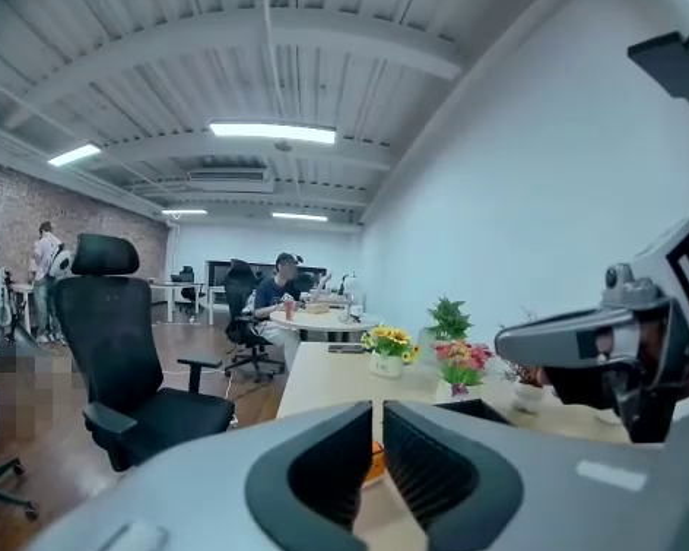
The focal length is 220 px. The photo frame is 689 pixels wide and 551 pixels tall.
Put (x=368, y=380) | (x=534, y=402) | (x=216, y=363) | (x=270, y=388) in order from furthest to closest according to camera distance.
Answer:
1. (x=270, y=388)
2. (x=216, y=363)
3. (x=368, y=380)
4. (x=534, y=402)

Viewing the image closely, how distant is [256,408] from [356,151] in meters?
3.287

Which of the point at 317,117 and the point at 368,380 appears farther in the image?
the point at 317,117

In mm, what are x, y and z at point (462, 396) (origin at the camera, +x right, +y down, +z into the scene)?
(283, 297, 440)

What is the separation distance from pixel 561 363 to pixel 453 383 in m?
0.468

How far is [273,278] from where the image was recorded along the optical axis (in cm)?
231.7

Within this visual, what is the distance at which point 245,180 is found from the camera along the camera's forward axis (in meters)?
3.830

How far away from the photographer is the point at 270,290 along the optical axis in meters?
2.222

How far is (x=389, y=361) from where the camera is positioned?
2.326ft

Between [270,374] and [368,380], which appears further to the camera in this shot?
[270,374]

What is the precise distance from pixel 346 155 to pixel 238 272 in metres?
2.101

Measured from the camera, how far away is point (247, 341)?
2154 mm

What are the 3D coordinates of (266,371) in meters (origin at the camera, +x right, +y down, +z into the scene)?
(-0.916, 1.077, 2.346)

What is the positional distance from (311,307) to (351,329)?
2.028 feet

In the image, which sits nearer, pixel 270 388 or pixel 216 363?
pixel 216 363

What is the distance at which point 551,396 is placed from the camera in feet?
1.491

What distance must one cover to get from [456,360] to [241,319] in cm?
205.0

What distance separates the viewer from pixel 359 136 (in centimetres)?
288.4

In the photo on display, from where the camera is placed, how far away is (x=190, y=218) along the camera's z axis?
4.925 m

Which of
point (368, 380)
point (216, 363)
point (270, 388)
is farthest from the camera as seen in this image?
point (270, 388)

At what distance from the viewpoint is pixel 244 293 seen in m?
2.327

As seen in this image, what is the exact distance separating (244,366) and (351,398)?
235.0 centimetres

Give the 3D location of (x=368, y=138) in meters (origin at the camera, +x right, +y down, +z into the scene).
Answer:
(0.290, -1.951, 2.881)
